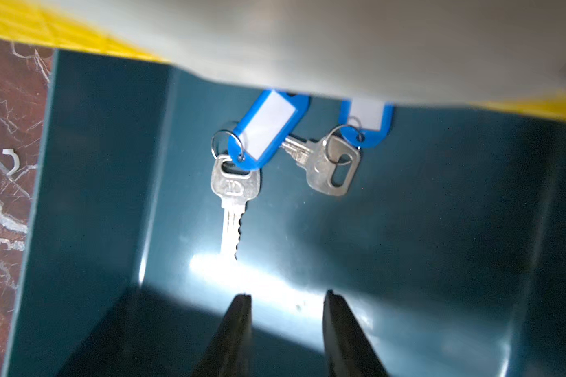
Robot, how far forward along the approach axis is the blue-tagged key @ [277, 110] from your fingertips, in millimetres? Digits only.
66
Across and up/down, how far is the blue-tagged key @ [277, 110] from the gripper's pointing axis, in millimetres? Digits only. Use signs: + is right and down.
[-5, -43]
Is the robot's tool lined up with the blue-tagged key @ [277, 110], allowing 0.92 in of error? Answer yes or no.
No.
